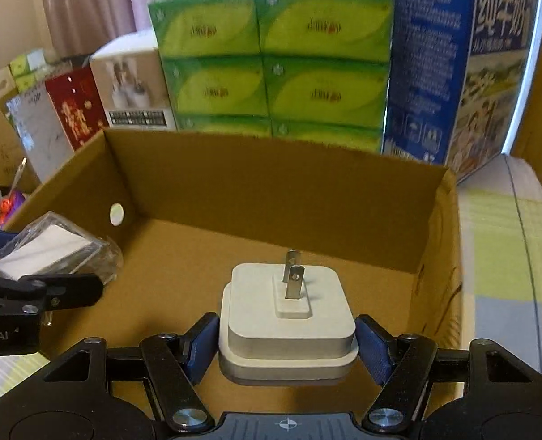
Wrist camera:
Say the depth of the point at (487, 31). Answer in centimeters. Round it. Digits only. -> 24
Measure how far the point at (350, 182) and the point at (426, 18) are from each other. Answer in centimeters. Round it. Digits only. -> 19
Tell me which of the point at (148, 226) and the point at (350, 182) sits nearer to the lens. -> point at (350, 182)
Can you see whether the point at (426, 18) or the point at (284, 350) is farther from the camera? -> point at (426, 18)
i need the depth for the point at (88, 393)
Answer in centimeters. Round it. Digits only. -> 6
Need depth of the point at (366, 194) from the camera. Answer in centimeters. Round it. Digits only. -> 26
What's the length of the vector from the point at (284, 350) to the point at (88, 393)? Answer in centimeters. Round it. Digits only. -> 7
